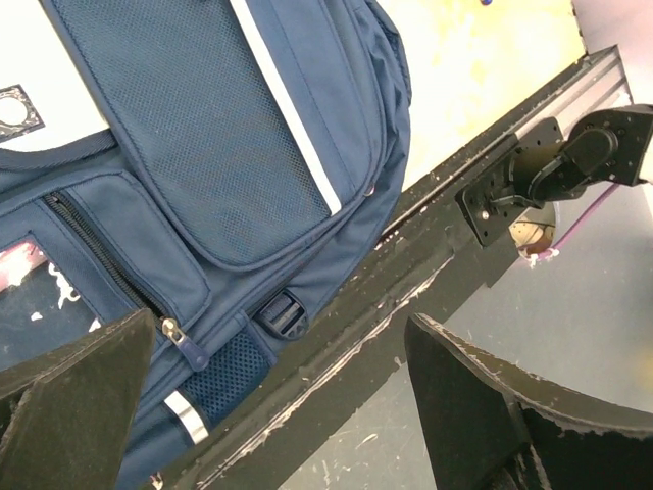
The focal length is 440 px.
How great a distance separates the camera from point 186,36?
0.267m

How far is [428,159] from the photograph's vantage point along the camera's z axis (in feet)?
1.513

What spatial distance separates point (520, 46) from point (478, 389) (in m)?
0.566

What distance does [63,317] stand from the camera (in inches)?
9.22

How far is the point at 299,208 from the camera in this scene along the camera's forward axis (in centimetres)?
31.0

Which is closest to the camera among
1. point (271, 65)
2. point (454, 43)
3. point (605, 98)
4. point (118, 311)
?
point (118, 311)

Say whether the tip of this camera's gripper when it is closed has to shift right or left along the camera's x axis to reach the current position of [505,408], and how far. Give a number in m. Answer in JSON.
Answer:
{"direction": "right", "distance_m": 0.048}

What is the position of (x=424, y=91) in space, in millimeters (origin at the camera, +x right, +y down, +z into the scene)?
(101, -158, 459)

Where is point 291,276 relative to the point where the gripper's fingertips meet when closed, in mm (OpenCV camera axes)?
(-10, -2, 172)

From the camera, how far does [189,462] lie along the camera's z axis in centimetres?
32.4

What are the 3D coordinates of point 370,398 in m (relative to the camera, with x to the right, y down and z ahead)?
(0.041, 0.143, 0.412)

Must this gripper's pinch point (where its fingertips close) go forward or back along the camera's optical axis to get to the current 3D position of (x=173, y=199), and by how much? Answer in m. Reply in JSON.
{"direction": "forward", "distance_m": 0.121}

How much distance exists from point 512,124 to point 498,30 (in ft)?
0.358

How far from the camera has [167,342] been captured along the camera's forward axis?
10.03 inches

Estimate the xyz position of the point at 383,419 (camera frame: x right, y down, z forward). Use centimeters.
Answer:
(5.3, 16.5, 42.1)

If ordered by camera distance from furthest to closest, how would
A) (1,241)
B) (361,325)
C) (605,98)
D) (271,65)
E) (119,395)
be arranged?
(605,98) > (361,325) > (271,65) > (1,241) > (119,395)

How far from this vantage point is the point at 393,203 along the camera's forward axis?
36.3cm

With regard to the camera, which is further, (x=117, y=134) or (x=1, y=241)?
(x=117, y=134)

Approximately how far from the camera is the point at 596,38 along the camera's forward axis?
0.654m

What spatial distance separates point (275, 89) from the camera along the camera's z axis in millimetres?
292

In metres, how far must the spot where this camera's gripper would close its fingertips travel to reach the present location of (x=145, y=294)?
0.141

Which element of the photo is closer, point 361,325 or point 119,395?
point 119,395

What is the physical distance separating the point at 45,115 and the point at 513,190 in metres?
0.454

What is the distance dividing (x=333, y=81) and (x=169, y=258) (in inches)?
6.48

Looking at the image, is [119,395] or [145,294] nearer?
[119,395]

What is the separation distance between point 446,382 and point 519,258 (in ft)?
1.530

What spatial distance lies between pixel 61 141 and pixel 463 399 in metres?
0.243
